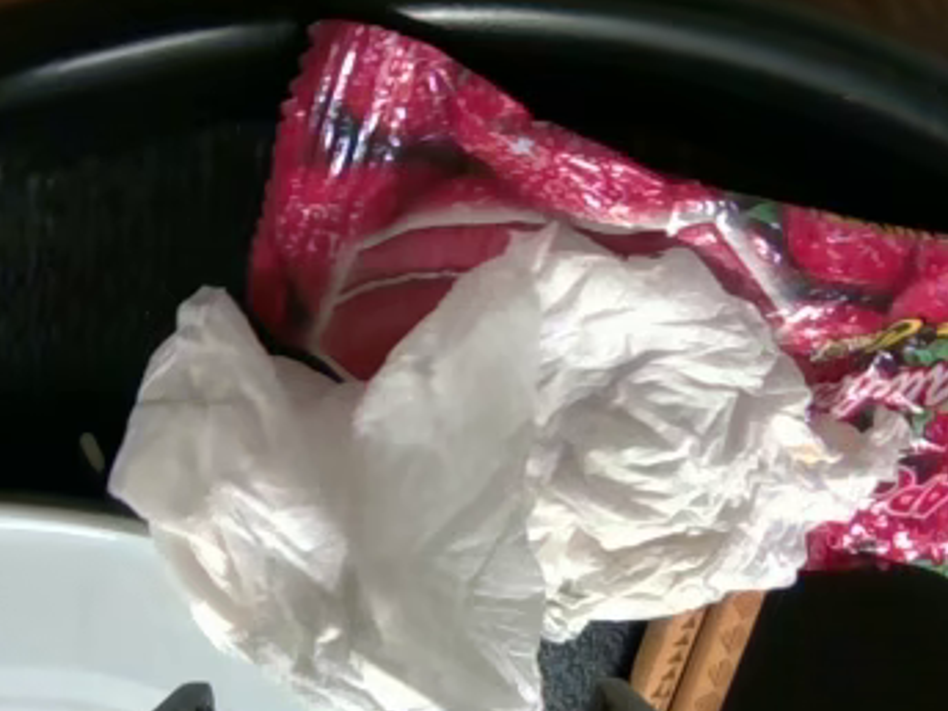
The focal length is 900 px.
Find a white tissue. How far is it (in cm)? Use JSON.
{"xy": [577, 469], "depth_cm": 11.1}
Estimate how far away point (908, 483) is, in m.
0.137
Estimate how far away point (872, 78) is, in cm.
10.7
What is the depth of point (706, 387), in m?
0.110
